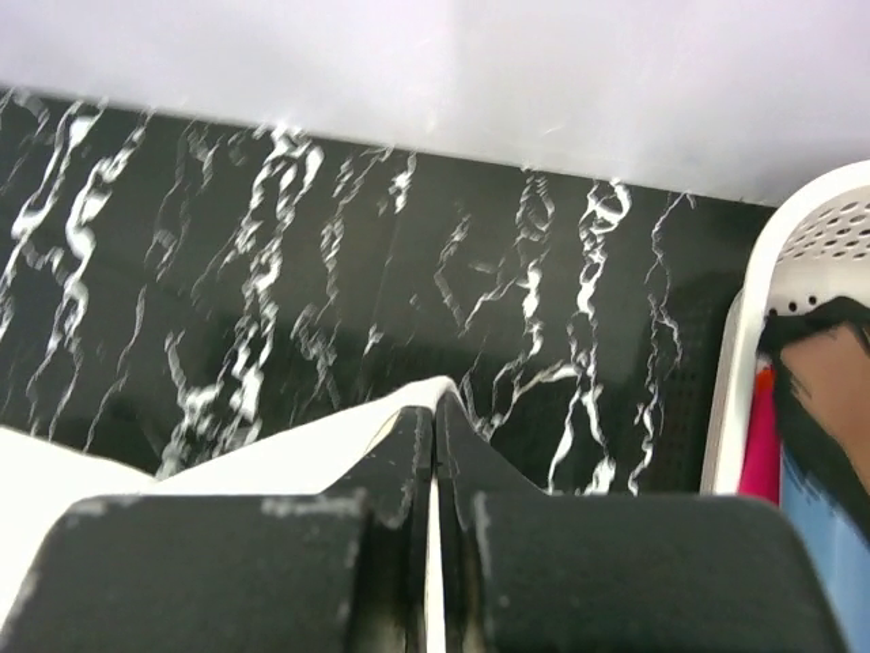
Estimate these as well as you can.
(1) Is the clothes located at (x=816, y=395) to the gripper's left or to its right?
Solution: Right
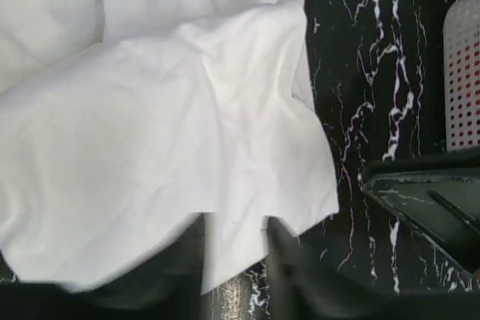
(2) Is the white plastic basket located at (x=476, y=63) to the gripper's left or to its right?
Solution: Right
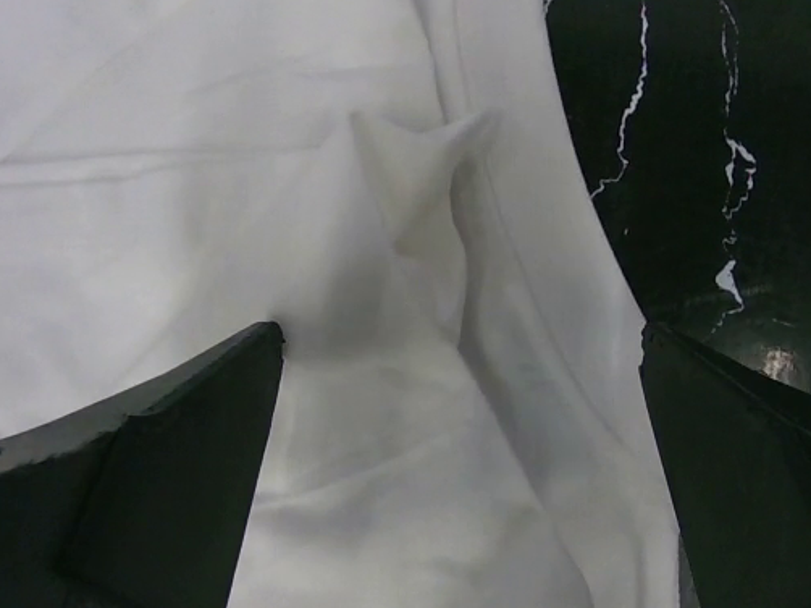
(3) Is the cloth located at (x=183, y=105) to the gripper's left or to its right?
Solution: Left
